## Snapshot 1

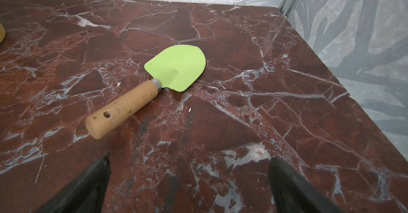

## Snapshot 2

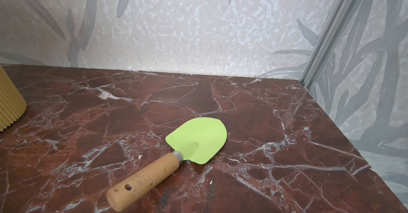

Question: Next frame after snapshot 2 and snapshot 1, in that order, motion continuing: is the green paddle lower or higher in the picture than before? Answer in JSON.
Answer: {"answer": "higher"}

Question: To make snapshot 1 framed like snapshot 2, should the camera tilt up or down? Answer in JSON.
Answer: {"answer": "up"}

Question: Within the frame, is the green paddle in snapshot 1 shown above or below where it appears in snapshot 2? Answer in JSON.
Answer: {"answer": "above"}

